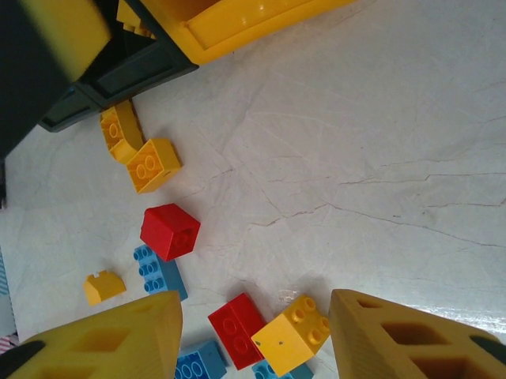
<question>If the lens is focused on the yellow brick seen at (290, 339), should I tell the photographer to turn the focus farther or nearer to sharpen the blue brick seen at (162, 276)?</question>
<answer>Farther.</answer>
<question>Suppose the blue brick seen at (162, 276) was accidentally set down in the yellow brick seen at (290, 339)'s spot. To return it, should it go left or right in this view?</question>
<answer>Left.</answer>
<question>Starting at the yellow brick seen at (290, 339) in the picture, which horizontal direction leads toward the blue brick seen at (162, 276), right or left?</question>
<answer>Left.</answer>
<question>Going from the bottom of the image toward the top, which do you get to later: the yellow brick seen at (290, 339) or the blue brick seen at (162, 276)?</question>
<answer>The blue brick.</answer>
